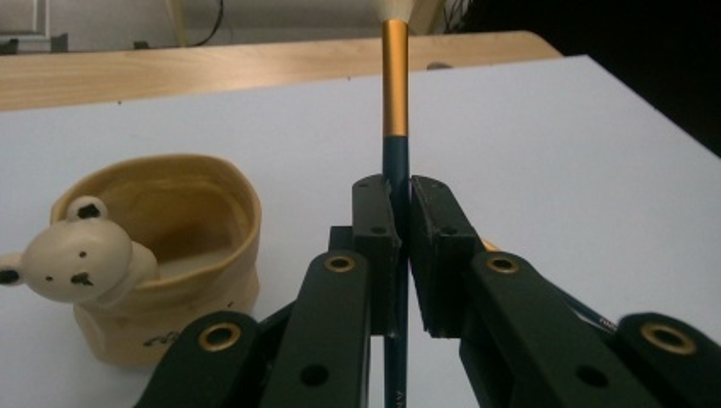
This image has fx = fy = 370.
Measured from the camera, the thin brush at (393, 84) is 0.10 meters away.
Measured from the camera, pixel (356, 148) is 0.31 meters away.
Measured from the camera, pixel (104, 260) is 0.11 meters away.
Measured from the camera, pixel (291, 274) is 0.23 meters away.
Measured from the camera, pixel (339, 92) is 0.35 meters away.
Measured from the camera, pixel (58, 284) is 0.11 meters away.
